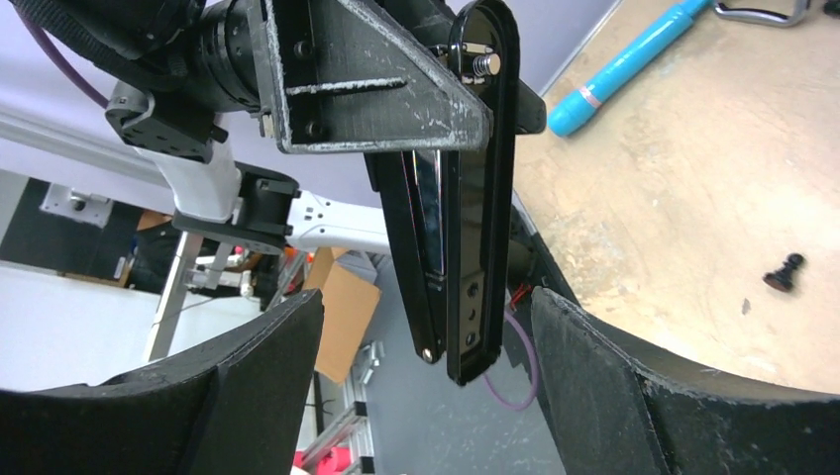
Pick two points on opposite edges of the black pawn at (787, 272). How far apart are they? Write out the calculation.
Actual size ≈ 3.5 cm
Edges: (773, 287), (803, 257)
Size in pixels = sqrt((803 - 773)^2 + (287 - 257)^2) = 42 px
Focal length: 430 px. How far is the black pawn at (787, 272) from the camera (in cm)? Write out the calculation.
Distance from the camera = focal length * actual size / size in pixels = 430 * 3.5 / 42 = 35.8 cm
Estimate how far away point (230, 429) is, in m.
0.081
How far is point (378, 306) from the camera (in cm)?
92.4
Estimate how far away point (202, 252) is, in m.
1.239
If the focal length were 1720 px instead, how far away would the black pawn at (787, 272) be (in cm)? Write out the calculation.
Distance from the camera = focal length * actual size / size in pixels = 1720 * 3.5 / 42 = 143.3 cm
